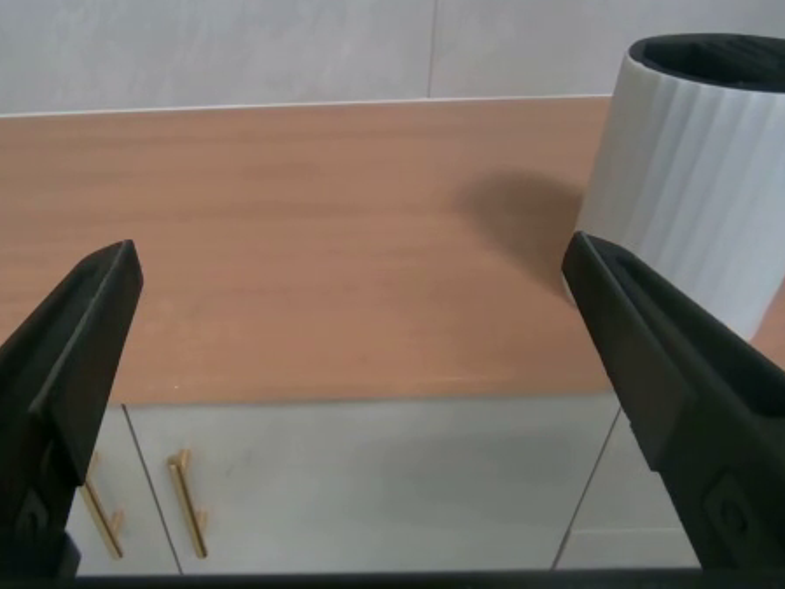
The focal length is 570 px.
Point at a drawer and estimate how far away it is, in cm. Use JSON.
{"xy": [402, 485], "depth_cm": 51.6}
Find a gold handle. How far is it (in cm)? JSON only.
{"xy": [180, 460], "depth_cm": 46.9}
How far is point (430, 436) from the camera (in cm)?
47.0
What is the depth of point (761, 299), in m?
0.417
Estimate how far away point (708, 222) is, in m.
0.380
